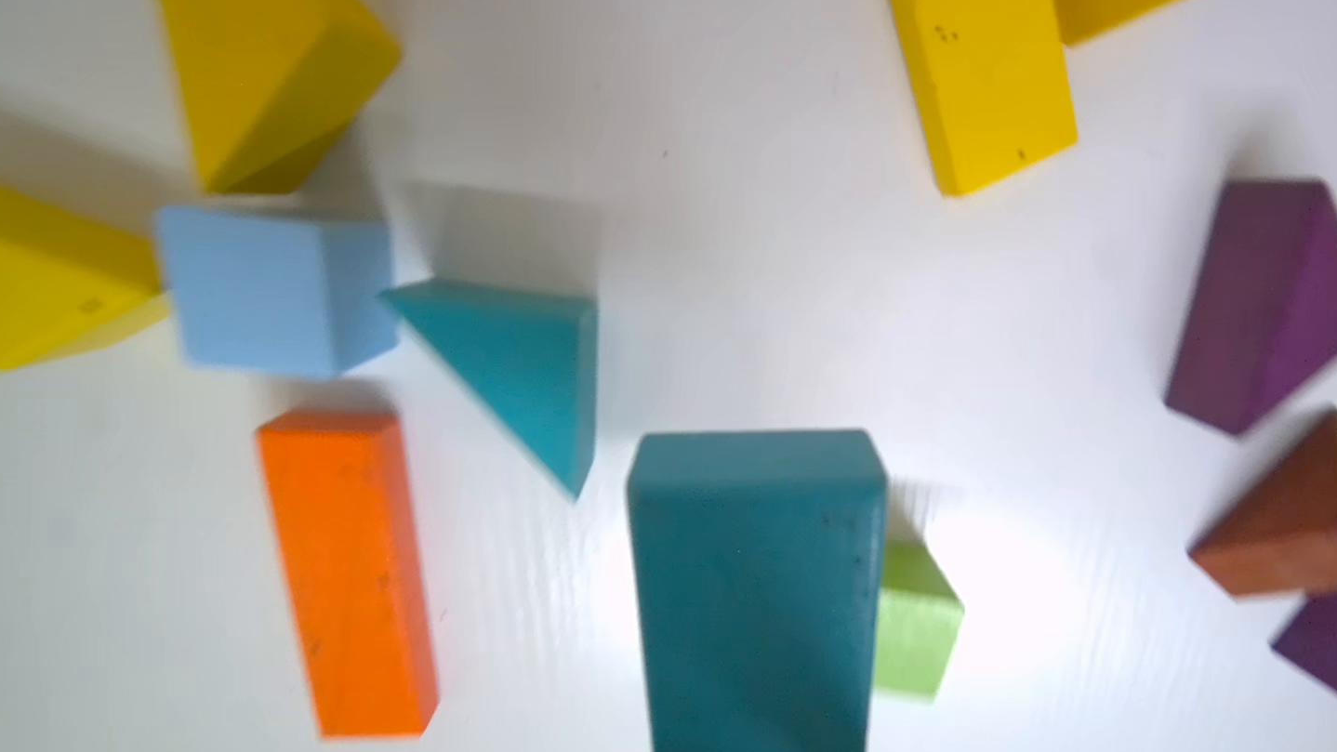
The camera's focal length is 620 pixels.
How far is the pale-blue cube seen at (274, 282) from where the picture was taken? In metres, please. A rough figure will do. That's 0.12 metres.
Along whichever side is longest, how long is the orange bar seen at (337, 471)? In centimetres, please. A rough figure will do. Somewhere around 9 centimetres.
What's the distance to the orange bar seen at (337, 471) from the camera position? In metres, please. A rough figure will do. About 0.15 metres from the camera.
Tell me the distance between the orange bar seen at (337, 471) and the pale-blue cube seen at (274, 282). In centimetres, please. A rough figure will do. About 5 centimetres, straight-line.
